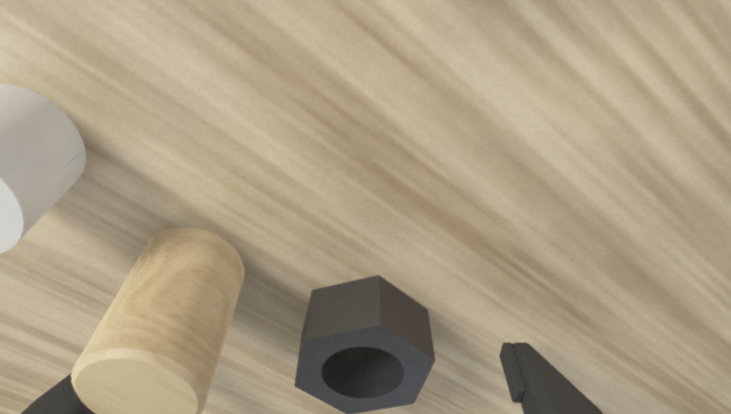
What's nearer the camera in this picture, the nut located at 364,368 or the cylinder located at 162,332? The closer one is the cylinder.
Of the spot at 663,387 and the spot at 281,208, which one is farther from the camera? The spot at 663,387 is farther.
depth of the spot at 204,147 That's 4.0 in.
What's the depth to the spot at 80,60? Looks like 3.6 in.
camera to the spot at 669,100 distance pls Looks like 3.8 in.
